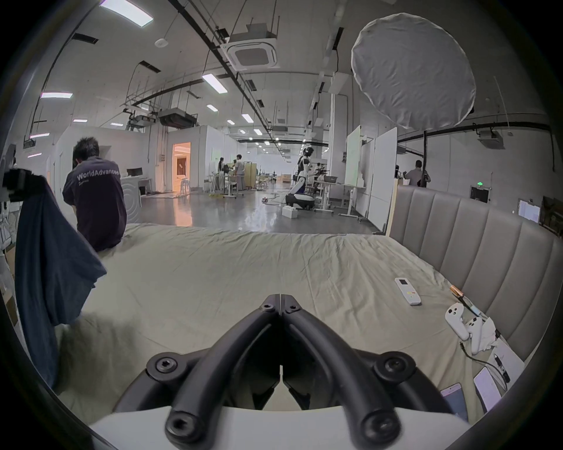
<question>Which of point (302, 166) and point (143, 157) is at the front, depth-wise?</question>
<answer>point (302, 166)</answer>
<question>Distance, point (172, 176) to point (250, 148), in meters?</question>
<answer>3.79</answer>
<question>Camera-to-point (242, 339) range, in meters?</question>
<answer>0.06</answer>
